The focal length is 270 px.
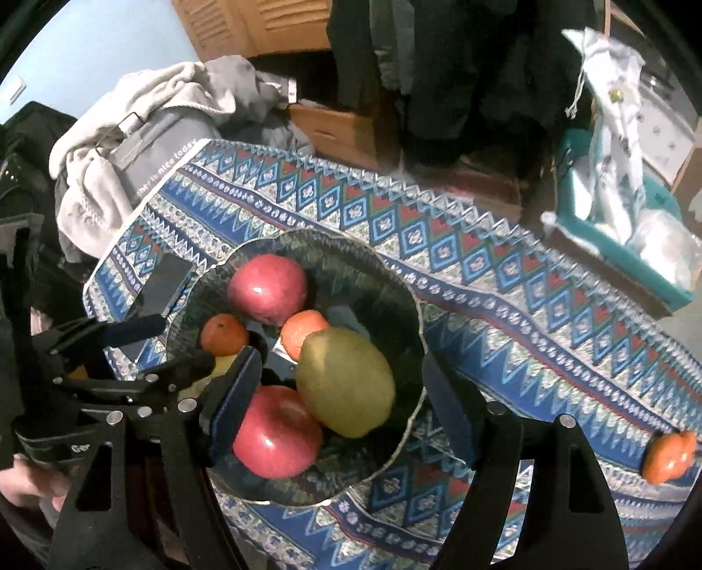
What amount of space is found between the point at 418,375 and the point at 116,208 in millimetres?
539

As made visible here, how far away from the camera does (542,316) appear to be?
0.648 feet

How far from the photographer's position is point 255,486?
18.6cm

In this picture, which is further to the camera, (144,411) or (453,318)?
(453,318)

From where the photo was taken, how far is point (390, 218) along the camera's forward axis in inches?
11.13

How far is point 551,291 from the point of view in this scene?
200mm

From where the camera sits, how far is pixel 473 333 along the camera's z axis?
7.82 inches

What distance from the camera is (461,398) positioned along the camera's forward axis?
7.7 cm

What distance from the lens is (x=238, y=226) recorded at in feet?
1.100

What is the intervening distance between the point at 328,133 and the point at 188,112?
0.461 m

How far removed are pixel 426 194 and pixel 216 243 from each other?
0.269m

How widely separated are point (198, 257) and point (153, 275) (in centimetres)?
8.0

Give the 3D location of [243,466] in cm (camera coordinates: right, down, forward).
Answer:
(-8.9, 16.9, 19.8)

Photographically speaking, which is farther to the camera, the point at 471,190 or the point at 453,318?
the point at 471,190

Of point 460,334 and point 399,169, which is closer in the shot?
point 460,334

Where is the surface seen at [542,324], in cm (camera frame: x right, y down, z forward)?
(18.6, 3.7, 19.6)

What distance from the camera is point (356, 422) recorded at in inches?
6.55
